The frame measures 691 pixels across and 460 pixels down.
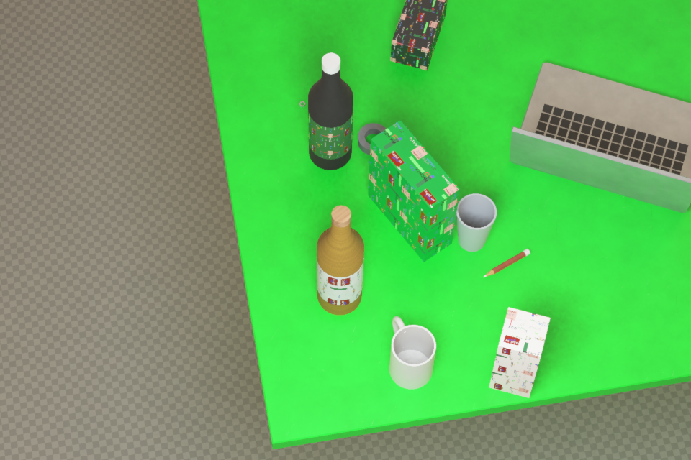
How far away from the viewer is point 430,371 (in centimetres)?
295.3

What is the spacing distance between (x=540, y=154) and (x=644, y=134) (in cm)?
23.8

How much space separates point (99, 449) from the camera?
3869 millimetres

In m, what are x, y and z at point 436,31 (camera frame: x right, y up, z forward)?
(0.163, 0.355, 3.224)

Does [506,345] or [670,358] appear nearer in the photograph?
[506,345]

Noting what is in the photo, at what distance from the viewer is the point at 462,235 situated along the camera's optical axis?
119.84 inches

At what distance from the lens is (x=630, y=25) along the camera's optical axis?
3.302m

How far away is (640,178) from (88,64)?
173.2cm

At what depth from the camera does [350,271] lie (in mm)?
2889

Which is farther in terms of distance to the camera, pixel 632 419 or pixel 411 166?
pixel 632 419

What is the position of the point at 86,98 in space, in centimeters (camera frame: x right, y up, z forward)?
(-61.2, 31.0, 425.7)

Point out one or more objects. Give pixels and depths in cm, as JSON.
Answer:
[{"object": "bottle", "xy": [340, 265], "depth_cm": 286.7}]

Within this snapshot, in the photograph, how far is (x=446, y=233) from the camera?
9.987 ft

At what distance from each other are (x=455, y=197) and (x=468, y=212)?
0.439 ft

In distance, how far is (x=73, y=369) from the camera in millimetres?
3950

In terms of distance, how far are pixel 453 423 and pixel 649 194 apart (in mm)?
996

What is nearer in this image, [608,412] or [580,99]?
[580,99]

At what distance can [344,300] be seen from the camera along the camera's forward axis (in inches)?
117.42
